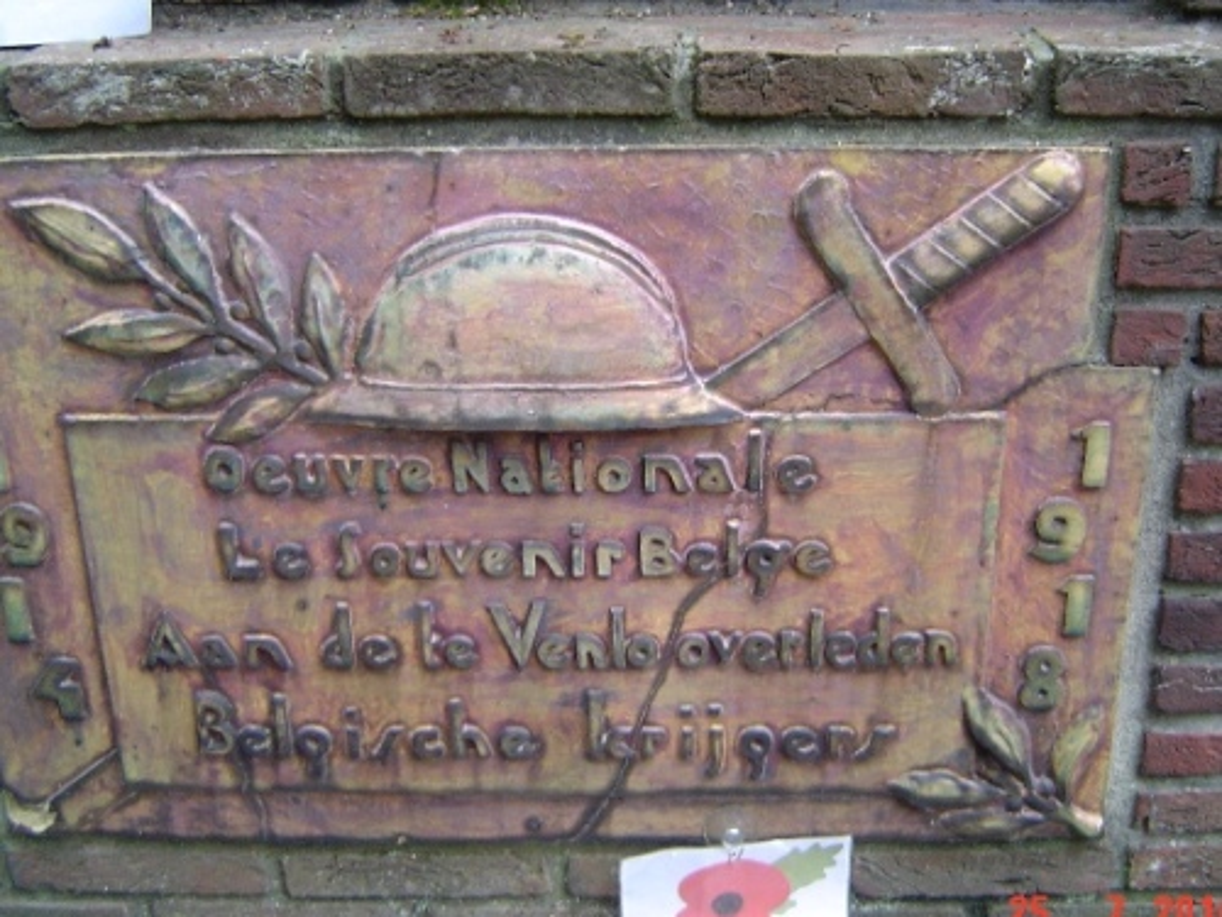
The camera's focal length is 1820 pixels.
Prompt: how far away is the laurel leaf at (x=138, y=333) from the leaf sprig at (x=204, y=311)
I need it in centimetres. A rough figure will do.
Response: 4 centimeters or so.

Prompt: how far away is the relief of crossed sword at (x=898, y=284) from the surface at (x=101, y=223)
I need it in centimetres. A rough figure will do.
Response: 49 centimeters or so.

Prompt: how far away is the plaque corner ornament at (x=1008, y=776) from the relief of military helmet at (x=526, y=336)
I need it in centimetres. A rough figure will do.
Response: 44 centimeters or so.

